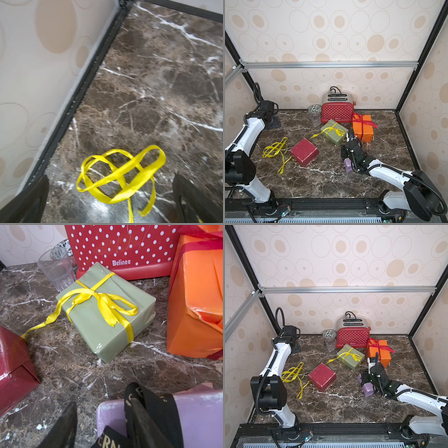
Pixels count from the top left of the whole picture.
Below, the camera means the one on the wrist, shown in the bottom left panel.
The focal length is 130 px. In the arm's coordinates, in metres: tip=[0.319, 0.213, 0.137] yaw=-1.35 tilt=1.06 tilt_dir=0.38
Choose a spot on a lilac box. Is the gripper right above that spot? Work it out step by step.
Lilac box: at (206, 414)
Where the gripper would land: (114, 411)
Error right in the image ~ 0.084 m
Error up in the image ~ -0.002 m
Image right, in the arm's axes = (cos(yaw), sin(yaw)) = (cos(-1.35), sin(-1.35)) = (0.219, -0.976)
Image up, in the arm's axes = (-sin(yaw), cos(yaw)) = (0.976, 0.219)
Move = error right * image right + error up * image up = 0.084 * (0.219, -0.976) + (-0.002) * (0.976, 0.219) = (0.016, -0.082) m
Target = tip + move = (0.319, 0.213) + (0.016, -0.082) = (0.335, 0.131) m
Length of the move = sqrt(0.016**2 + (-0.082)**2) = 0.084 m
Lined up (within 0.02 m)? 0.084 >= 0.02, so no
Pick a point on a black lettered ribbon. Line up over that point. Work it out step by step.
Black lettered ribbon: at (163, 410)
Where the gripper would land: (114, 411)
Error right in the image ~ 0.047 m
Error up in the image ~ 0.000 m
Image right, in the arm's axes = (cos(yaw), sin(yaw)) = (cos(-1.35), sin(-1.35)) = (0.219, -0.976)
Image up, in the arm's axes = (-sin(yaw), cos(yaw)) = (0.976, 0.219)
Move = error right * image right + error up * image up = 0.047 * (0.219, -0.976) + 0.000 * (0.976, 0.219) = (0.010, -0.046) m
Target = tip + move = (0.319, 0.213) + (0.010, -0.046) = (0.329, 0.167) m
Length of the move = sqrt(0.010**2 + (-0.046)**2) = 0.047 m
Lined up already (within 0.02 m)? 0.047 >= 0.02, so no
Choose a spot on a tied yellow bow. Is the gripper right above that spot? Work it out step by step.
Tied yellow bow: at (103, 302)
Where the gripper would land: (114, 411)
Error right in the image ~ -0.014 m
Error up in the image ~ 0.154 m
Image right, in the arm's axes = (cos(yaw), sin(yaw)) = (cos(-1.35), sin(-1.35)) = (0.219, -0.976)
Image up, in the arm's axes = (-sin(yaw), cos(yaw)) = (0.976, 0.219)
Move = error right * image right + error up * image up = -0.014 * (0.219, -0.976) + 0.154 * (0.976, 0.219) = (0.147, 0.047) m
Target = tip + move = (0.319, 0.213) + (0.147, 0.047) = (0.466, 0.260) m
Length of the move = sqrt(0.147**2 + 0.047**2) = 0.154 m
Lined up (within 0.02 m)? 0.154 >= 0.02, so no
